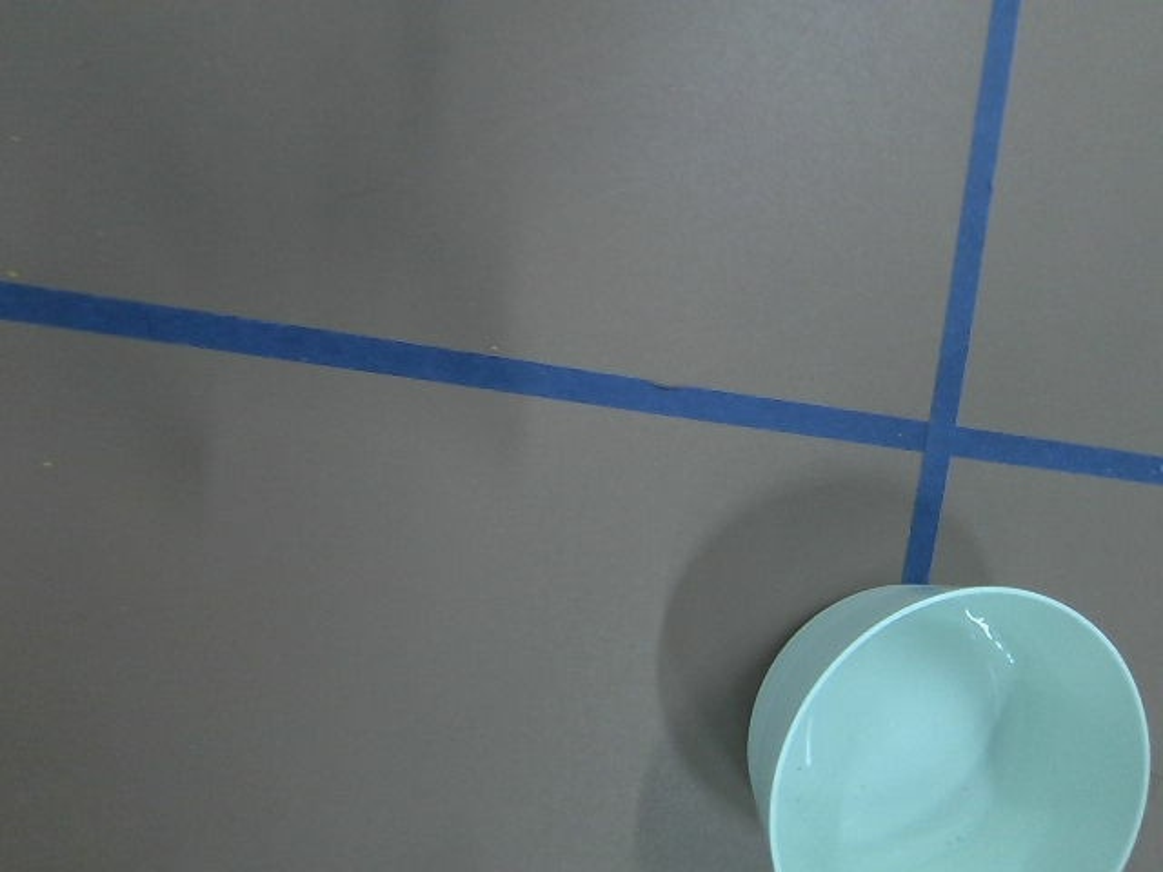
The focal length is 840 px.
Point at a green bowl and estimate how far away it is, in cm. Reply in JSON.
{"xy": [942, 727], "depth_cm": 27.5}
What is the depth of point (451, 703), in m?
0.252
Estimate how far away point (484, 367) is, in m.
0.245
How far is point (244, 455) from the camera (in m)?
0.235
